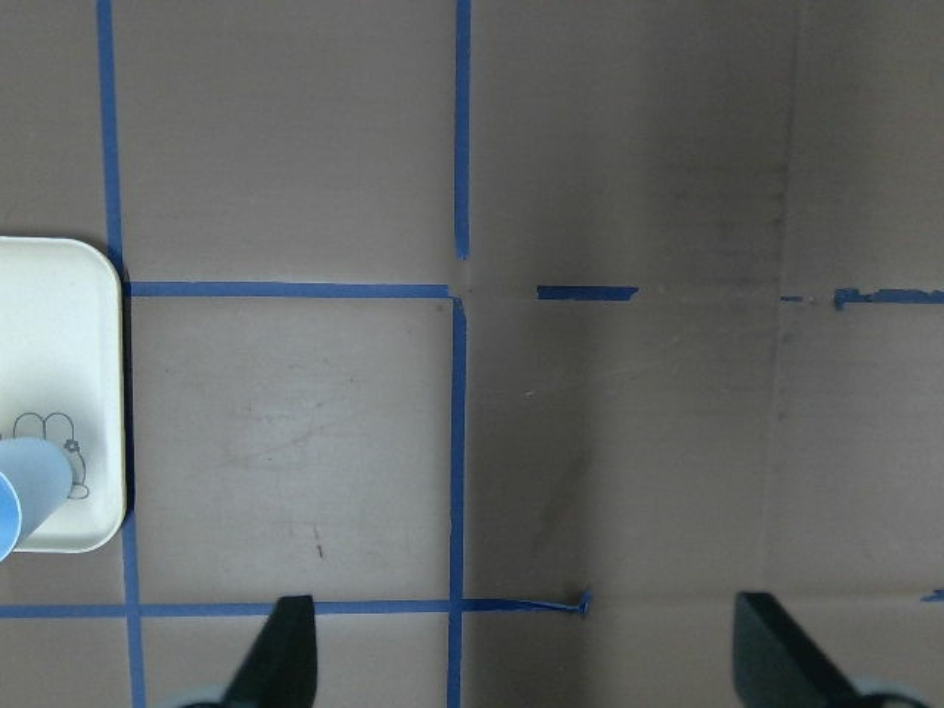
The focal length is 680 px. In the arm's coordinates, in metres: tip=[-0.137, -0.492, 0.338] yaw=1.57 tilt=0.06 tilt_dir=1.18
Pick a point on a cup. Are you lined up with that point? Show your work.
Cup: at (34, 465)
Where the gripper would land: (466, 376)
Gap right in the image ≈ -0.283 m
Gap up in the image ≈ -0.046 m
Image right, in the arm's axes = (cos(yaw), sin(yaw)) = (cos(1.57), sin(1.57)) = (0.001, 1.000)
Image up, in the arm's axes = (-sin(yaw), cos(yaw)) = (-1.000, 0.001)
Move = gap right * image right + gap up * image up = -0.283 * (0.001, 1.000) + (-0.046) * (-1.000, 0.001) = (0.046, -0.283) m
Target = tip + move = (-0.137, -0.492) + (0.046, -0.283) = (-0.091, -0.775) m
Distance to move = sqrt(0.046^2 + (-0.283)^2) = 0.287 m
Lined up (within 0.02 m)? 0.287 >= 0.02, so no
